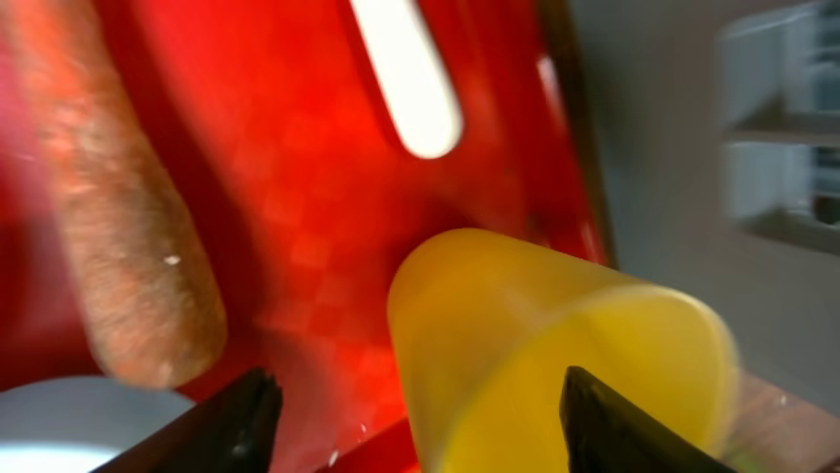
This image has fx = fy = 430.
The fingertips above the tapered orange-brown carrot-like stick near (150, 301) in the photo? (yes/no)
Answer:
no
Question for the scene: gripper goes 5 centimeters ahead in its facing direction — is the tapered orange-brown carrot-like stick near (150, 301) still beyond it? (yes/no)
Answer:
no
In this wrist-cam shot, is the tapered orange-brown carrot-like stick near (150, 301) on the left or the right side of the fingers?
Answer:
left
